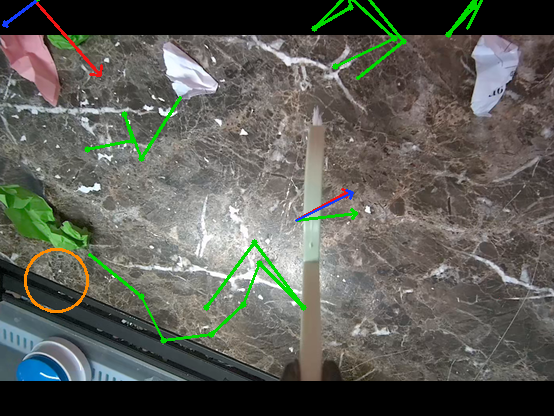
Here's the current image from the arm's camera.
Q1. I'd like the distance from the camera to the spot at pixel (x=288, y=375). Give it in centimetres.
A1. 8.2 cm.

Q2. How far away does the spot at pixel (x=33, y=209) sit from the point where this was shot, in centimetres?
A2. 35.5 cm.

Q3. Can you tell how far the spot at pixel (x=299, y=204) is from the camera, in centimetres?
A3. 28.6 cm.

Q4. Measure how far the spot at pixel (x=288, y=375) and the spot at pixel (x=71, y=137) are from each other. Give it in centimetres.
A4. 37.3 cm.

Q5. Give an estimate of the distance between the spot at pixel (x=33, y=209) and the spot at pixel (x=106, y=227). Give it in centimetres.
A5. 8.4 cm.

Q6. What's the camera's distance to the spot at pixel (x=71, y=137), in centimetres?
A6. 34.2 cm.

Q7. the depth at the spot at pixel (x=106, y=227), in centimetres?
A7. 35.3 cm.

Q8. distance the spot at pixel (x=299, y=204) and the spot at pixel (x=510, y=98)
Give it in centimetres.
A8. 21.3 cm.

